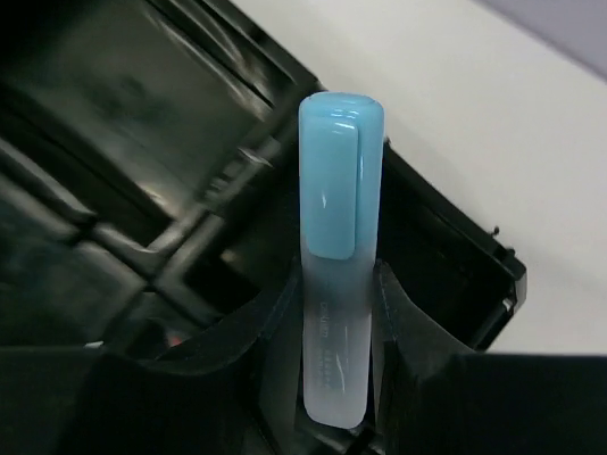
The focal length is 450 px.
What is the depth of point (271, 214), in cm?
22.6
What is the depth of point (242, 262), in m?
0.222
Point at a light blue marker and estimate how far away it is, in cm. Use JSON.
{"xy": [341, 125], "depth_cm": 11.6}
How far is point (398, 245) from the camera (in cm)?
29.2
